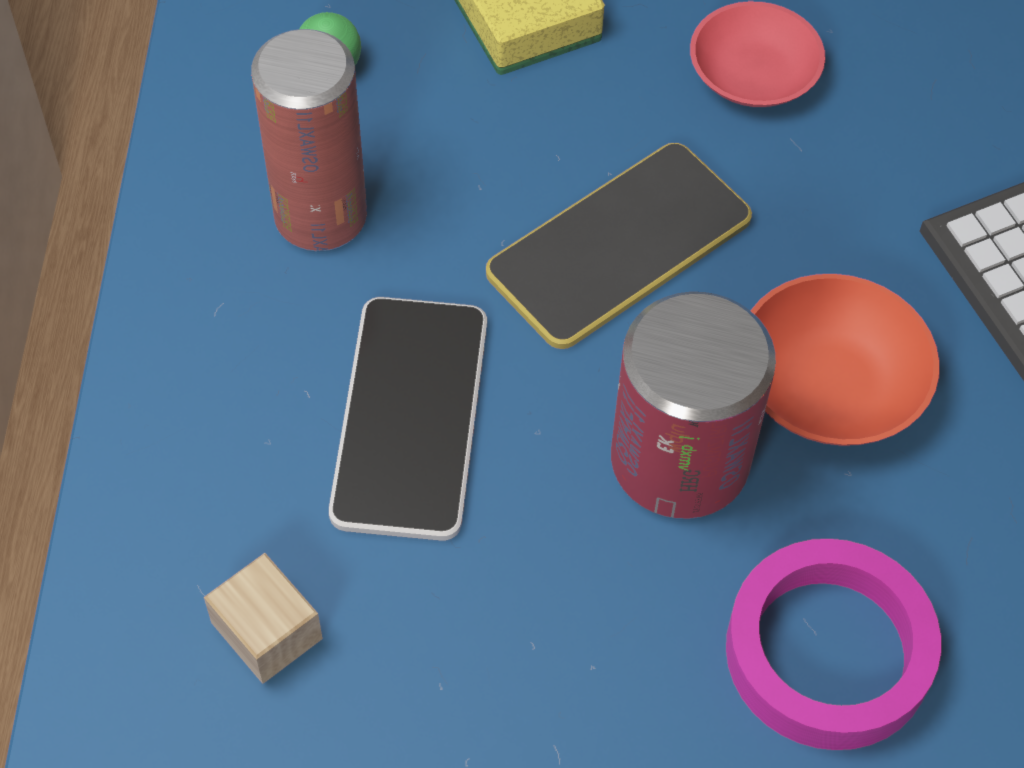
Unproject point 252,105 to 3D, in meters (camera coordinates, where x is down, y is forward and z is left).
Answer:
(-0.166, 1.136, 0.154)

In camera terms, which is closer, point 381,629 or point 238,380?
point 381,629

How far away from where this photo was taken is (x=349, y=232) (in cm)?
107.3

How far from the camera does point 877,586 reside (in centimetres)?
96.1

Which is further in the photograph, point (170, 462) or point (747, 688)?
point (170, 462)

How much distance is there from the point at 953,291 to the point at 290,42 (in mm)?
393

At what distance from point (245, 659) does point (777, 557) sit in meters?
0.270

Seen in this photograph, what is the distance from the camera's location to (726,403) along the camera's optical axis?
906 mm

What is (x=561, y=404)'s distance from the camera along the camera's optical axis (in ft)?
3.386

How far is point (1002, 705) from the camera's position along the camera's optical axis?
94.6 centimetres

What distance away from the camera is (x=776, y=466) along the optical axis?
101.4 cm

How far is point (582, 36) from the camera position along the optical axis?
1.152 meters

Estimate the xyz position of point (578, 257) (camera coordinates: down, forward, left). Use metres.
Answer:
(-0.071, 1.072, -0.037)

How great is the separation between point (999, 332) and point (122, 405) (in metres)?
0.479

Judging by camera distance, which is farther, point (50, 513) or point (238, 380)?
point (50, 513)

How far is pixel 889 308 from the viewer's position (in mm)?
1040

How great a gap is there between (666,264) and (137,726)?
383mm
